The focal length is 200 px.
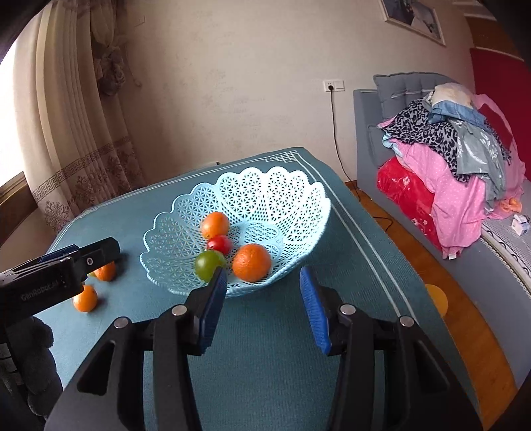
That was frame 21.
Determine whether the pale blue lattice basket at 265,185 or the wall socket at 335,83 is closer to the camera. Closer: the pale blue lattice basket
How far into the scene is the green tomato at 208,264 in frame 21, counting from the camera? About 198 millimetres from the camera.
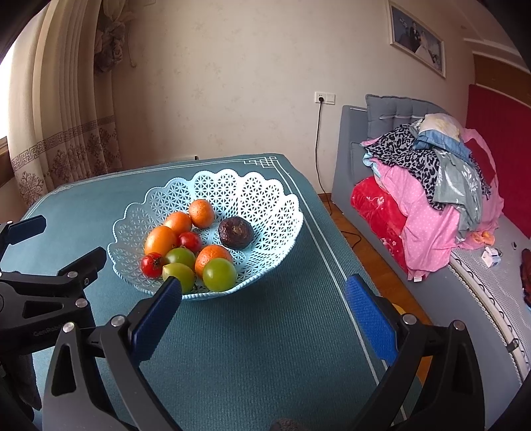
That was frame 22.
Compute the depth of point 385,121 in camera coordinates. The camera is 1238 millimetres from point 385,121.
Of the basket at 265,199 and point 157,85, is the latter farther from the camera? yes
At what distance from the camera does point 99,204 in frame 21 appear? Somewhere near 535 millimetres.
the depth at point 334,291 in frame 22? Depth: 200 millimetres.
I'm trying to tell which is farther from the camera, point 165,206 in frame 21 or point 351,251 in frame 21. That would be point 165,206 in frame 21.
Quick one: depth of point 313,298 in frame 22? 194 millimetres from the camera.
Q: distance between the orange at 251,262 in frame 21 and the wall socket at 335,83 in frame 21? The distance is about 1608 millimetres.
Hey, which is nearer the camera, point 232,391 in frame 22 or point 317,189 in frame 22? Should be point 232,391 in frame 22.
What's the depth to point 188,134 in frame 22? Estimated at 1285 millimetres.
